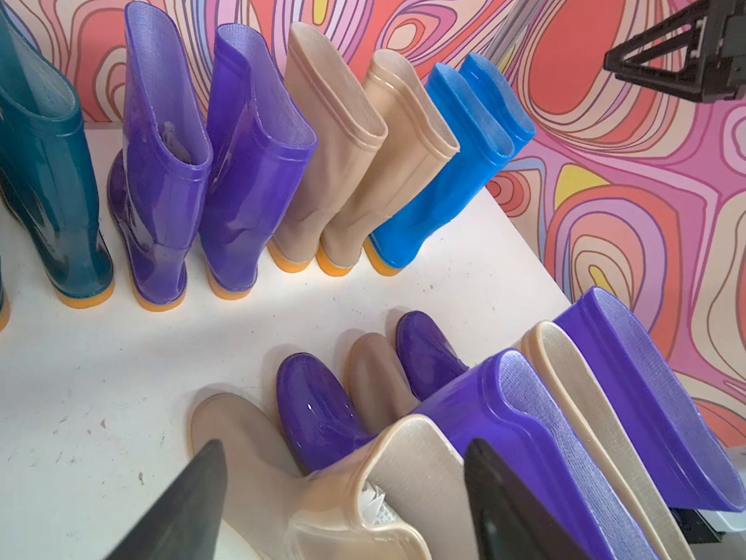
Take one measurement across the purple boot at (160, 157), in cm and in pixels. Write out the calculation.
Physical size ≈ 28.4 cm
Edges: (146, 308), (174, 22)
Size in pixels = √((174 − 146)² + (308 − 22)²) = 287 px
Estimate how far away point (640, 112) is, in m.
0.655
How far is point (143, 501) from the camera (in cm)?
35.1
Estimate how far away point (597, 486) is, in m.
0.227
